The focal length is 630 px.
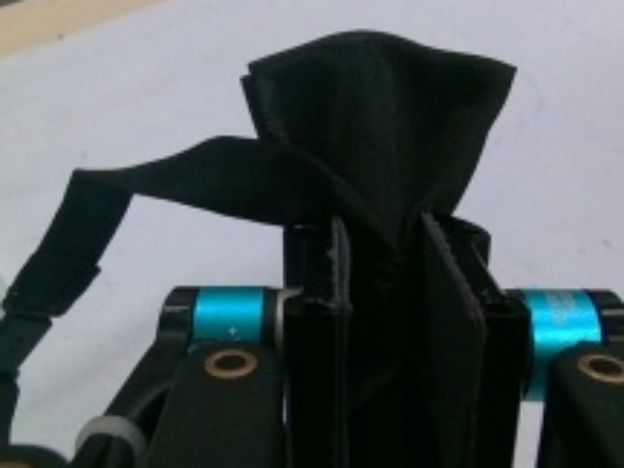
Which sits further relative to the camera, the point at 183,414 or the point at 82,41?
the point at 82,41

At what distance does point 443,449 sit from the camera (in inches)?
3.33

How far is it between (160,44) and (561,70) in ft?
0.78

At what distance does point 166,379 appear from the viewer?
0.254 feet

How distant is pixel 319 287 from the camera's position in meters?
0.08

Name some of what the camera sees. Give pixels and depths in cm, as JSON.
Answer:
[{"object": "strap", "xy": [379, 131], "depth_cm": 8.6}]

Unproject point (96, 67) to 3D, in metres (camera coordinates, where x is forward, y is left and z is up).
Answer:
(0.334, 0.115, 0.089)

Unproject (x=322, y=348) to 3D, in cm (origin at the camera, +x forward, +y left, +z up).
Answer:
(7.8, -0.1, -1.4)

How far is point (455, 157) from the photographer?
0.306 ft

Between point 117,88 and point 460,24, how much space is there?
21.4cm

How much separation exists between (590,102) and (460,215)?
129mm

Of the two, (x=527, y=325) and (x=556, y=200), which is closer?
(x=527, y=325)

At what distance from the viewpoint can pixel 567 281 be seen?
0.28 metres

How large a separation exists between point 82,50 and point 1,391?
253 millimetres

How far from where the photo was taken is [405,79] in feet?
0.29

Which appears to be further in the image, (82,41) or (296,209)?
(82,41)

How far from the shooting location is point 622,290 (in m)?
0.27

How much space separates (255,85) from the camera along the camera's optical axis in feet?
0.30
